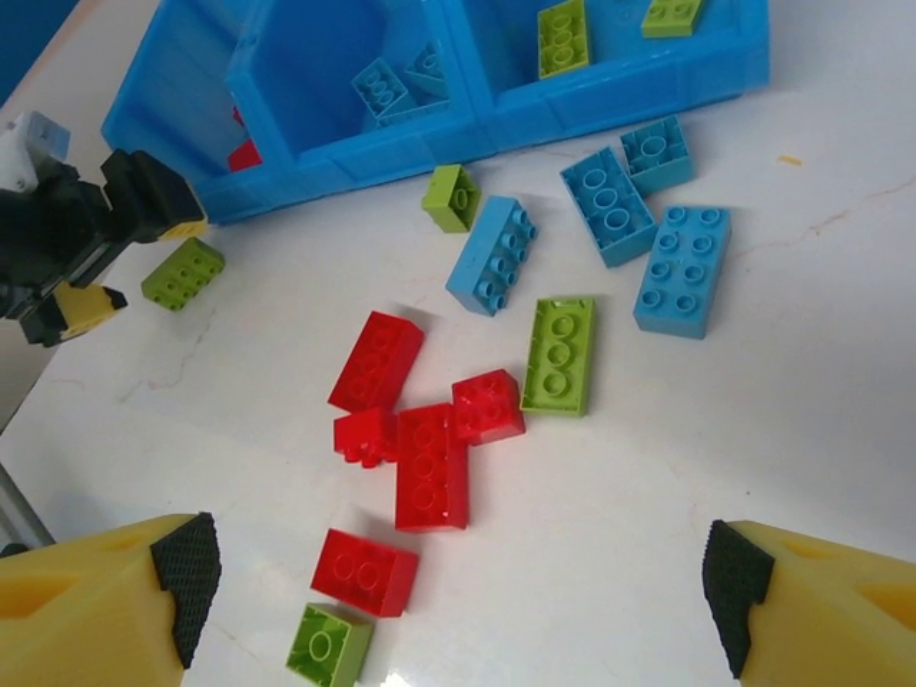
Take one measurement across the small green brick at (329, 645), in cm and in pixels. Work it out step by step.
Physical size ≈ 3.7 cm
Opposite edges: (296, 635), (364, 657)
Size in pixels = √((364 - 296)² + (657 - 635)²) = 71 px
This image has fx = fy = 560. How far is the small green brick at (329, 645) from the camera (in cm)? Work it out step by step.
Distance from the camera = focal length · physical size / size in pixels = 560 · 3.7 / 71 = 29.2 cm
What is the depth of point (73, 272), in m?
0.342
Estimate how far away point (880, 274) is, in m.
0.249
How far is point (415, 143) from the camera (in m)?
0.358
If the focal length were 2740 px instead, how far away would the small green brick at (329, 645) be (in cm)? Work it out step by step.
Distance from the camera = focal length · physical size / size in pixels = 2740 · 3.7 / 71 = 142.8 cm
